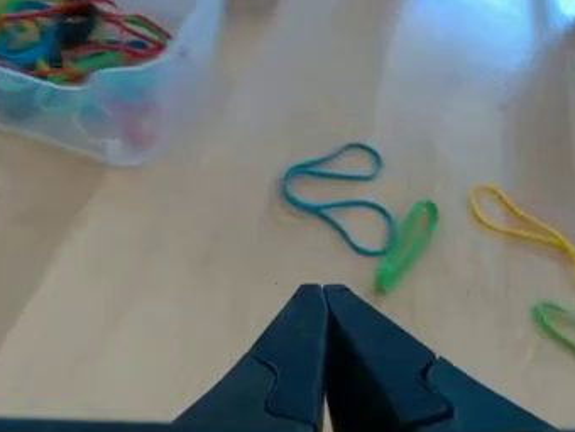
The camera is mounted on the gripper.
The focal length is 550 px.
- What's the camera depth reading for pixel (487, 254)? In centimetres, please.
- approximately 33 cm
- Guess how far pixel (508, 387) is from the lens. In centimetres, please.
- approximately 28 cm
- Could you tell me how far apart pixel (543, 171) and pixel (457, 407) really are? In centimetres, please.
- approximately 35 cm
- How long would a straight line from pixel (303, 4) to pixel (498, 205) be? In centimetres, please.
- approximately 22 cm
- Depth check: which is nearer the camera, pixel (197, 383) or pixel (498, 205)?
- pixel (197, 383)
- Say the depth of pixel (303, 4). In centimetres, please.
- approximately 44 cm
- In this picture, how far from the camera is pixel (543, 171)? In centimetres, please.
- approximately 38 cm
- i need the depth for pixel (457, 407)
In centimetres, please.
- approximately 6 cm
